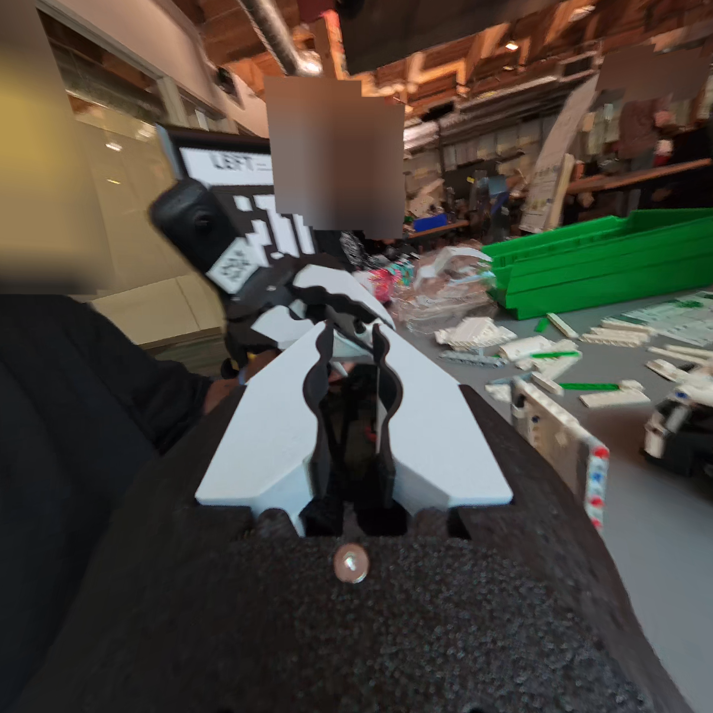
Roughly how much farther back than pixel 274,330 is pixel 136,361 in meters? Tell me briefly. Estimated 0.17 m.
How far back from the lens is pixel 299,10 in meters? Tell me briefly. 2.94 m.
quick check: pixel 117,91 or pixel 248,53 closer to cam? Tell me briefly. Pixel 117,91, by the look of it.
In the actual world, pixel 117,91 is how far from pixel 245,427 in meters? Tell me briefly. About 4.07 m.
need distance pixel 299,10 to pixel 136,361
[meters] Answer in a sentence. That's roughly 4.28 m.
